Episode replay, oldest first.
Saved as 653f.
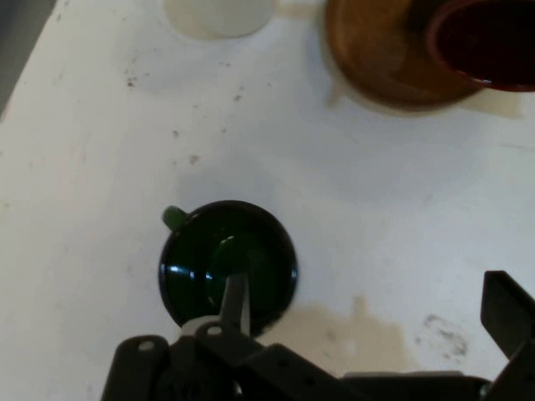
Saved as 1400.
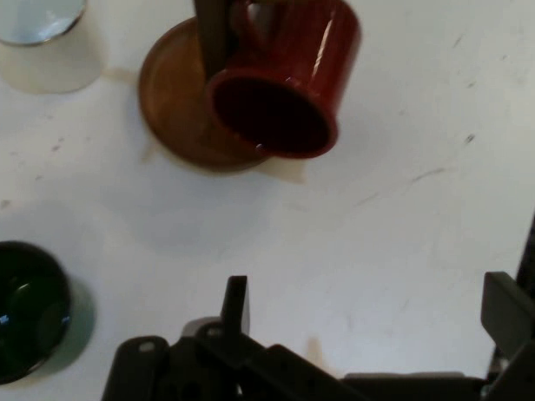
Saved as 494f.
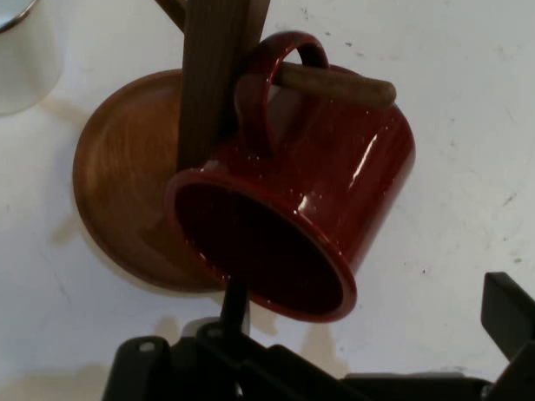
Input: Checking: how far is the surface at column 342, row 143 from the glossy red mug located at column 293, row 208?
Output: 4 centimetres
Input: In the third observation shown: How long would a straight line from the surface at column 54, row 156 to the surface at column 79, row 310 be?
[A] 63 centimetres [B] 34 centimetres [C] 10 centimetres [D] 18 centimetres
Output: C
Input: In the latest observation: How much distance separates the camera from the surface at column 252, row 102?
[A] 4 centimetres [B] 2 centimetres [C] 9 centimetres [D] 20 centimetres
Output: D
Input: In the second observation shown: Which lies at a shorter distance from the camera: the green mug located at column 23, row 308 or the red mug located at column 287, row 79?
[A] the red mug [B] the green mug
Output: A
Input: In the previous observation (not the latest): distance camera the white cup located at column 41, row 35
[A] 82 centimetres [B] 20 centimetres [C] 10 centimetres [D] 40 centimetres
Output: D
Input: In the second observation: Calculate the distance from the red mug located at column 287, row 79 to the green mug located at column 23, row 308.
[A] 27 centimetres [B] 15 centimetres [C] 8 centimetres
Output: A
